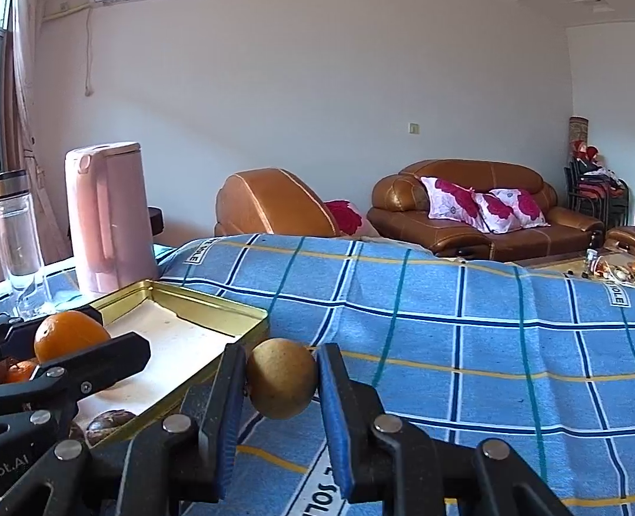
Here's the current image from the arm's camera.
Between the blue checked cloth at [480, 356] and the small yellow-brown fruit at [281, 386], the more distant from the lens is the blue checked cloth.
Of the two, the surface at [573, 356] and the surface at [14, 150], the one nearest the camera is the surface at [573, 356].
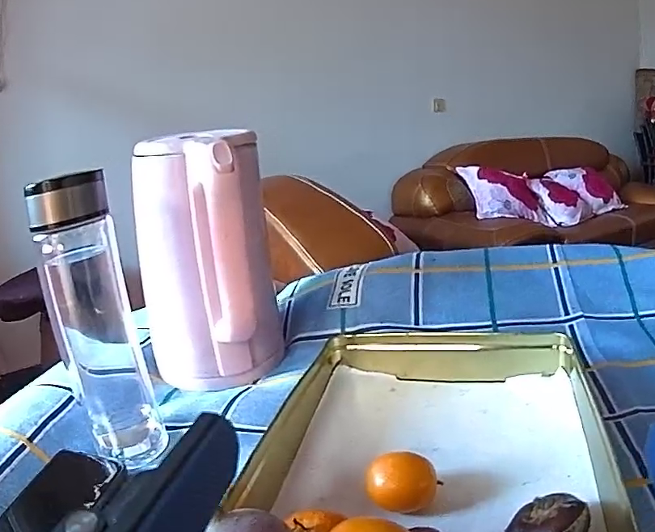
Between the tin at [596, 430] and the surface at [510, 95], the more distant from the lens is the surface at [510, 95].
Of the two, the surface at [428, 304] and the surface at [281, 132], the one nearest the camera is the surface at [428, 304].
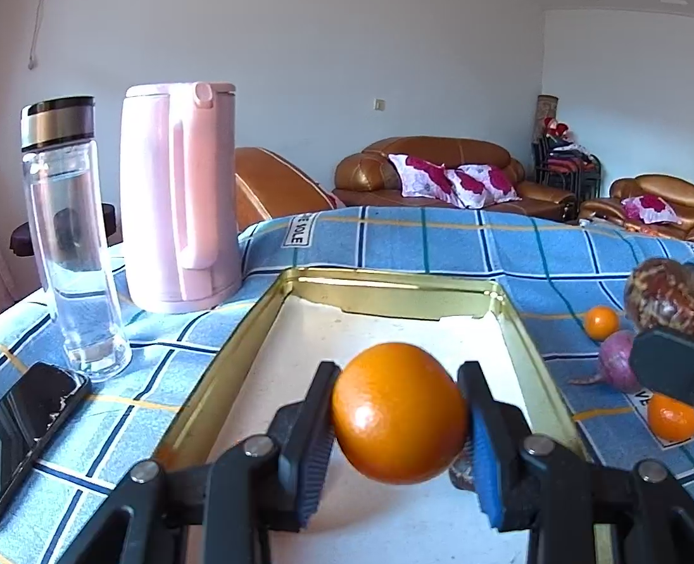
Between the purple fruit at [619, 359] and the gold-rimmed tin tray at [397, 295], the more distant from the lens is the gold-rimmed tin tray.
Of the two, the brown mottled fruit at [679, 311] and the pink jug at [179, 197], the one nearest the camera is the brown mottled fruit.
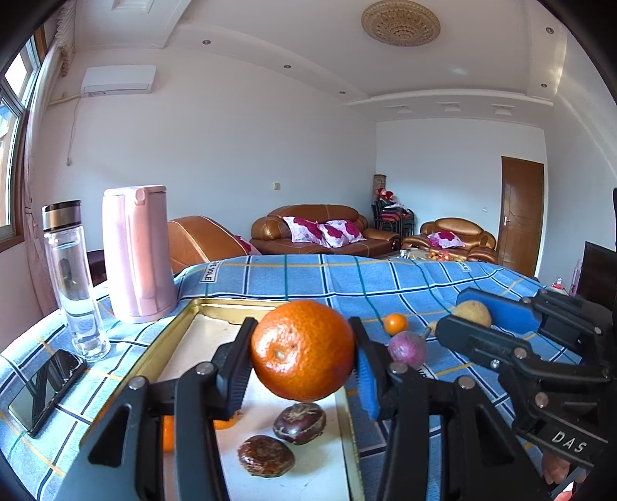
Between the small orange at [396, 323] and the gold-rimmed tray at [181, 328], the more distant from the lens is the small orange.
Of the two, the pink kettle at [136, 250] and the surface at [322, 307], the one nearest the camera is the surface at [322, 307].
